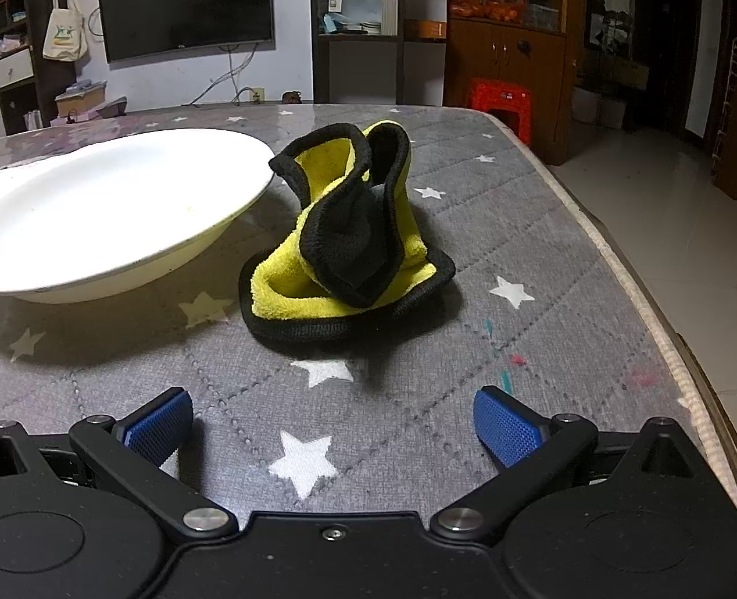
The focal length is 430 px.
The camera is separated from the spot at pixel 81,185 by 287mm.
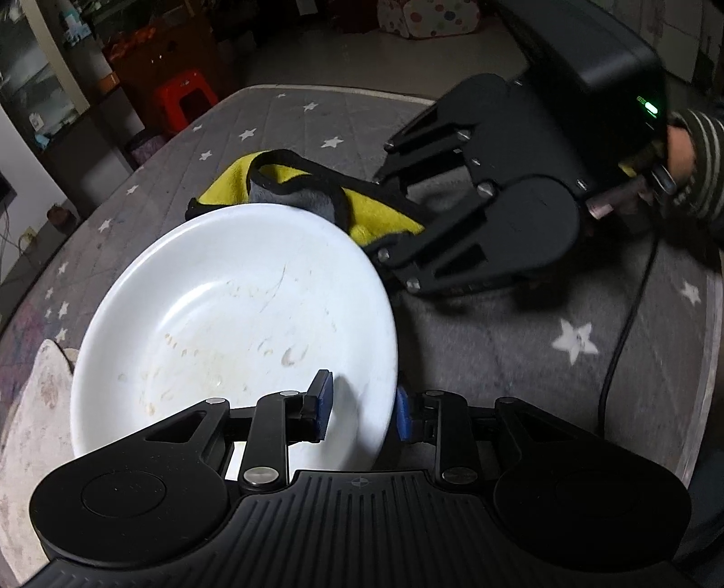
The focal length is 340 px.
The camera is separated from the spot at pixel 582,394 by 144mm.
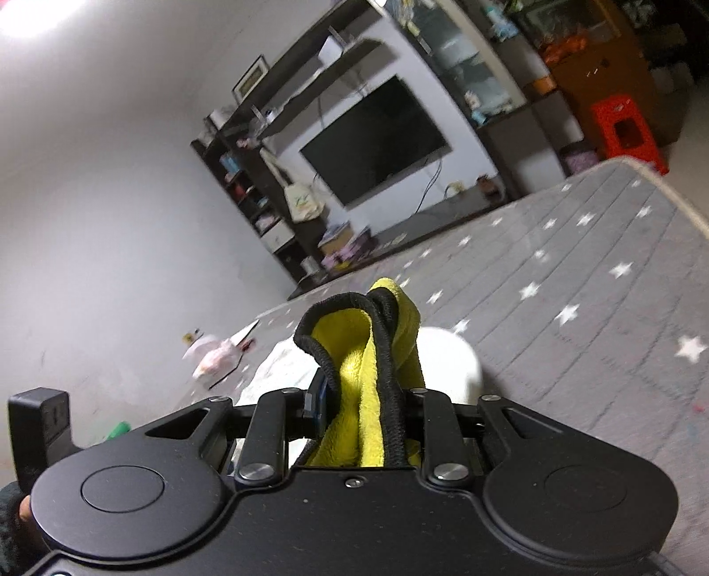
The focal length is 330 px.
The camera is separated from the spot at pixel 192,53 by 1993mm.
